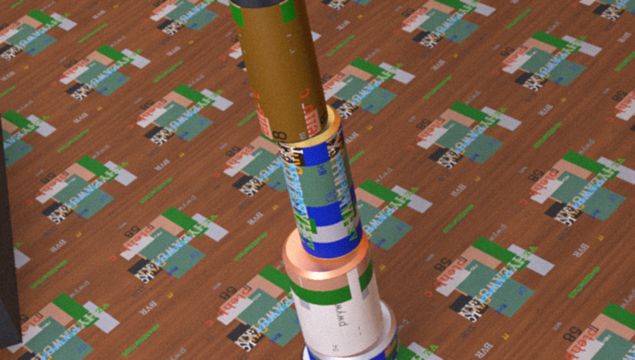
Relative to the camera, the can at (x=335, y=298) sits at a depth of 1.06 metres.
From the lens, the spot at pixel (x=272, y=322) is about 1.25 metres away.
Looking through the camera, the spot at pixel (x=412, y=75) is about 1.51 metres away.
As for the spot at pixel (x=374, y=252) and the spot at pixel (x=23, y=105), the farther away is the spot at pixel (x=23, y=105).
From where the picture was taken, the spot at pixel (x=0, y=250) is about 1.32 metres away.
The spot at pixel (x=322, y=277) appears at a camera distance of 1.04 metres.
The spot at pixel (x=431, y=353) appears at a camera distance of 1.19 metres.
